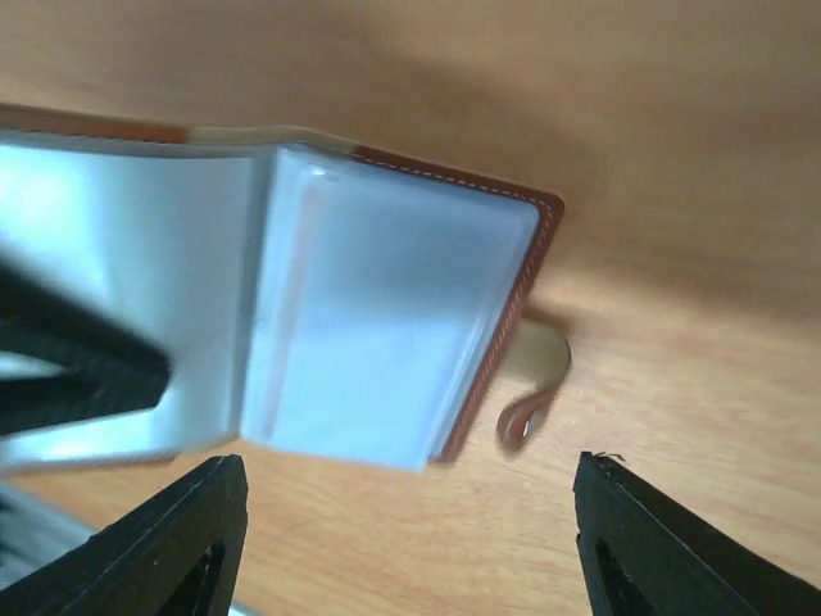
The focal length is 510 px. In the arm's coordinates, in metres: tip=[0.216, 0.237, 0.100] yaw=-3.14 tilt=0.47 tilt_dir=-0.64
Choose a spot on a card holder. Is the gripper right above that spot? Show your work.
Card holder: at (354, 279)
Going straight down, the gripper lands at: (497, 373)
Error right in the picture ≈ -0.029 m
Error up in the picture ≈ 0.034 m
Picture right, in the arm's axes = (cos(yaw), sin(yaw)) = (cos(-3.14), sin(-3.14)) = (-1.000, -0.002)
Picture up, in the arm's axes = (-sin(yaw), cos(yaw)) = (0.002, -1.000)
Move = error right × picture right + error up × picture up = -0.029 × (-1.000, -0.002) + 0.034 × (0.002, -1.000) = (0.029, -0.034) m
Target = tip + move = (0.216, 0.237) + (0.029, -0.034) = (0.245, 0.203) m
Length of the move = √(0.029² + (-0.034)²) = 0.045 m
Lined up (within 0.02 m)? 0.045 ≥ 0.02, so no
